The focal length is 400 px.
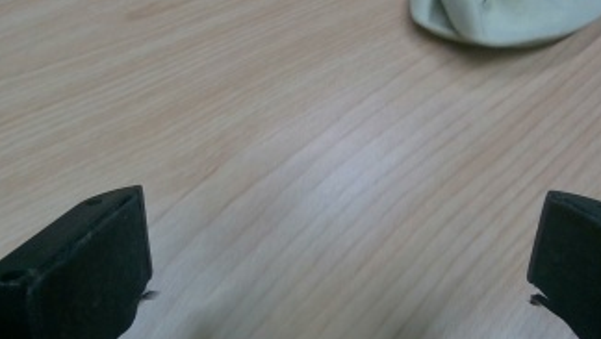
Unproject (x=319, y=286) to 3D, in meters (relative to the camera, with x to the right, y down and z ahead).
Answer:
(0.006, 0.036, 0.121)

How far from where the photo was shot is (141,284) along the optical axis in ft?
0.279

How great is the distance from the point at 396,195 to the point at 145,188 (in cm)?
8.7

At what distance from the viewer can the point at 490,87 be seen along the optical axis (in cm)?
17.4

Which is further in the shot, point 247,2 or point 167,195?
point 247,2

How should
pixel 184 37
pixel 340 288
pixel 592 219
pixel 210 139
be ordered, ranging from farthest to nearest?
pixel 184 37, pixel 210 139, pixel 340 288, pixel 592 219

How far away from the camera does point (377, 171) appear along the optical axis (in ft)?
0.480

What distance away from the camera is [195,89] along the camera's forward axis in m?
0.165

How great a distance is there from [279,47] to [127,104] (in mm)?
69

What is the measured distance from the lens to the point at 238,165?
0.474 feet

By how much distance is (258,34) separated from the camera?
185 millimetres

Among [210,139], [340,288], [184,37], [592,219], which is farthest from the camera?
[184,37]

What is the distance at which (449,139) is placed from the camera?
156mm

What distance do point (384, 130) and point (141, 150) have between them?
9.2 cm

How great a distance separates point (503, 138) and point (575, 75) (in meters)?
0.059

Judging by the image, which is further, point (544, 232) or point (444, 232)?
point (444, 232)

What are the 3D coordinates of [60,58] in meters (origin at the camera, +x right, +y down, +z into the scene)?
(-0.102, -0.047, 0.171)

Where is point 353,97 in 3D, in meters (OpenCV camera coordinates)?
(0.022, -0.029, 0.166)

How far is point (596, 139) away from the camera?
161mm

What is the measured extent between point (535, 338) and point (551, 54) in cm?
13.6

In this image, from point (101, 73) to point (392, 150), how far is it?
12.3 cm

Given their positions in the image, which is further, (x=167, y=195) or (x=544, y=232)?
(x=167, y=195)

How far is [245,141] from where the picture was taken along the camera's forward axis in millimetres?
151
